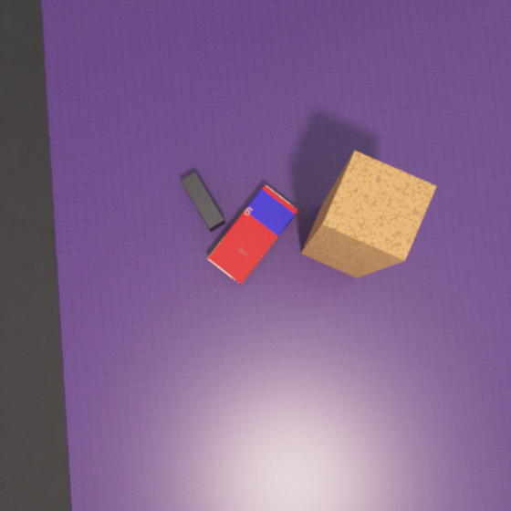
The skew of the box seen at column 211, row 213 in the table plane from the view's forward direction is 31°.
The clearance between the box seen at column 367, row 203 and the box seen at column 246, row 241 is 2.4 cm.
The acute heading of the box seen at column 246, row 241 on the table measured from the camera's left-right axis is 52°.
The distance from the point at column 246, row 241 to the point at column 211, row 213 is 5.5 cm.
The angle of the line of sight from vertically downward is 5°.
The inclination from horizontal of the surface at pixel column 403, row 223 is 0°.
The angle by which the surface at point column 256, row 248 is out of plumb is 90°.
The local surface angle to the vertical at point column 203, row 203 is 90°.
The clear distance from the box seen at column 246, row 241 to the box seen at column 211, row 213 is 1.2 cm.
